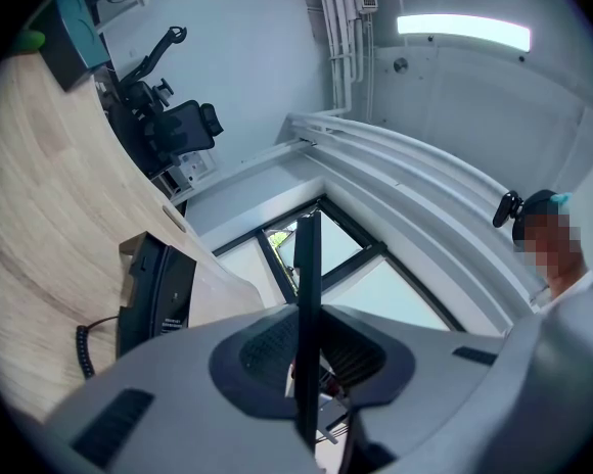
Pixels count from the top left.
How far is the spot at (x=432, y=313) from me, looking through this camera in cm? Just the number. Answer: 83.3
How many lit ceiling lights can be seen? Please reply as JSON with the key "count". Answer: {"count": 1}
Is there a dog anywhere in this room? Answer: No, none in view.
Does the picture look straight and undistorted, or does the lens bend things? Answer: The lens bends things noticeably, with a wide fisheye look and dark corners.
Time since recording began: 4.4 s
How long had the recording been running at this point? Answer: The recording had been running for 4.4 s.
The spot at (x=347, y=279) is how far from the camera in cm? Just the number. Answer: 113.1
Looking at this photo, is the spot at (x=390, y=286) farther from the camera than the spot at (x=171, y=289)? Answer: yep
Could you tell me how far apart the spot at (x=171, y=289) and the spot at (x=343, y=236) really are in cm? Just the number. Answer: 143.7
